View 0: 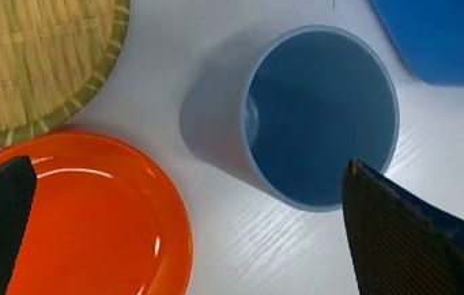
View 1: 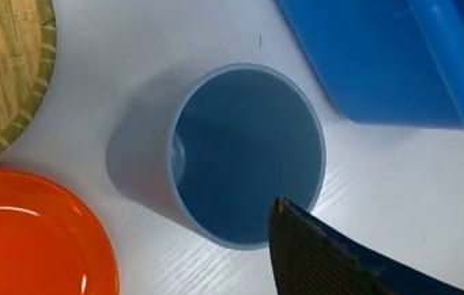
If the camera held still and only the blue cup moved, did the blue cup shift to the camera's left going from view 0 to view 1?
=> yes
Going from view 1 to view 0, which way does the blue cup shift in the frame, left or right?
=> right
